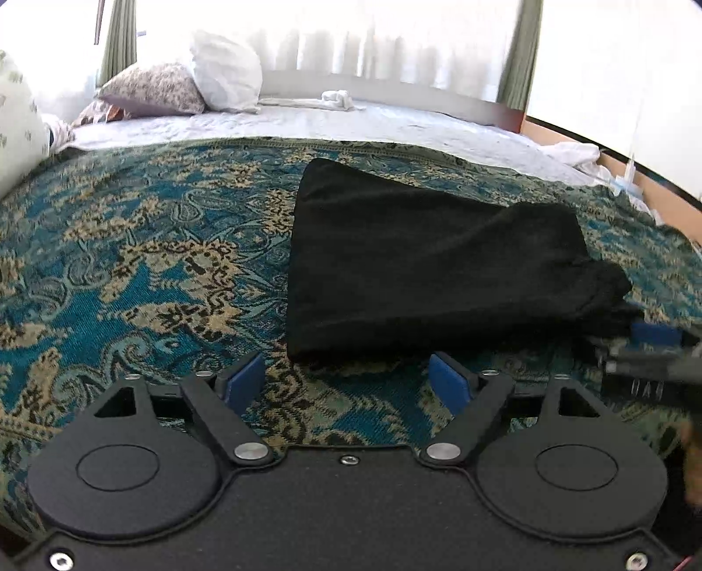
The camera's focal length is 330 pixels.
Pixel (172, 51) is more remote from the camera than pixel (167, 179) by 538 millimeters.
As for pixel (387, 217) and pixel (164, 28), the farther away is pixel (164, 28).
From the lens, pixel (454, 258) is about 245 millimeters away.
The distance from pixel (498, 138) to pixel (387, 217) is 1102 millimeters.
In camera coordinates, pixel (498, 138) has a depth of 1111 millimeters.
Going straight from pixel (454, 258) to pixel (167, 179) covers 356 millimeters.
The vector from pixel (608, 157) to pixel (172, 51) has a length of 1762 millimeters.
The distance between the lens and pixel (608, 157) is 944 millimeters.
